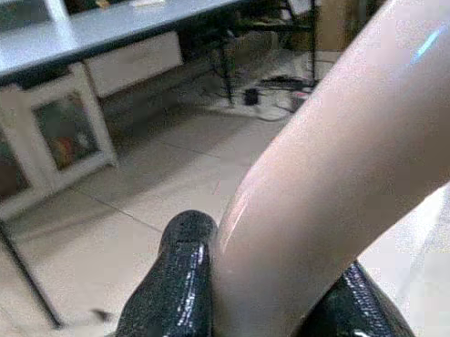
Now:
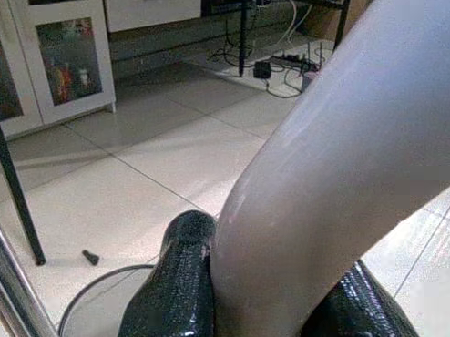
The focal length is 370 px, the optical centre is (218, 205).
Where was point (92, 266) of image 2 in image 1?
[103, 323]
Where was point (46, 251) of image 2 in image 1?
[60, 314]
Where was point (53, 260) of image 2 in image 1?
[67, 322]
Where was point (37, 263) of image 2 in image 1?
[54, 327]
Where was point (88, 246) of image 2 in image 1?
[99, 303]
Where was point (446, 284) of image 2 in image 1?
[446, 290]
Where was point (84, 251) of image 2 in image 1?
[95, 309]
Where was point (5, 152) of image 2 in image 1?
[7, 237]
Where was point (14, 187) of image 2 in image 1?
[21, 265]
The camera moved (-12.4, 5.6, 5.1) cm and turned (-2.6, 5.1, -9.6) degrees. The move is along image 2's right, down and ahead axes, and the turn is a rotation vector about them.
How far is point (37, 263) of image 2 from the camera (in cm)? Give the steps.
In image 1: (54, 327)
Lens distortion: small
Corrected for the turn = (54, 327) rotated by (2.6, -5.1, 9.6) degrees = (-2, 281)
Disparity in x = -2 - 37 = -39 px
Pixels from centre = -2 - 218 = -220 px
Depth = (focal length × move right - pixels from centre × move ahead) / disparity = (370 × (-12.4) - (-220) × 5.1) / (-39) = (-4588 - (-1122)) / (-39) = -3466 / (-39) = 88.9 cm
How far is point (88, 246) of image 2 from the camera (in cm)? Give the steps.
In image 1: (99, 303)
Lens distortion: small
Corrected for the turn = (99, 303) rotated by (2.6, -5.1, 9.6) degrees = (49, 264)
Disparity in x = 49 - 88 = -39 px
Pixels from centre = 49 - 218 = -169 px
Depth = (focal length × move right - pixels from centre × move ahead) / disparity = (370 × (-12.4) - (-169) × 5.1) / (-39) = (-4588 - (-861.9)) / (-39) = -3726.1 / (-39) = 95.5 cm
